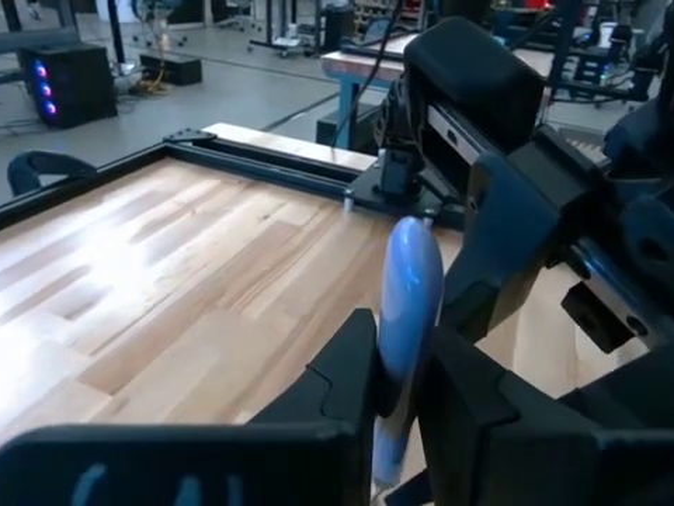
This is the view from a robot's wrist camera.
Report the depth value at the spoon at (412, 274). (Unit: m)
About 0.073 metres
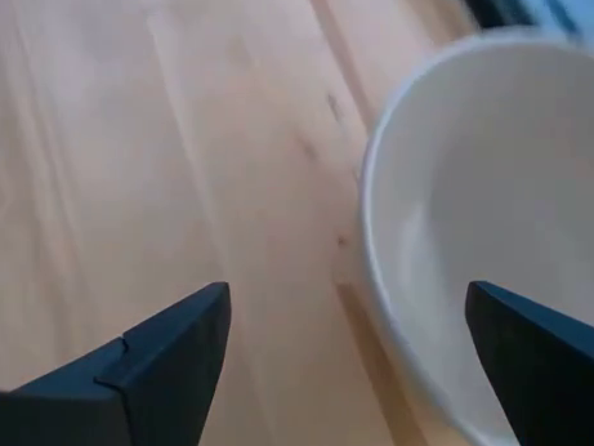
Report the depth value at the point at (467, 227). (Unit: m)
About 0.158 metres
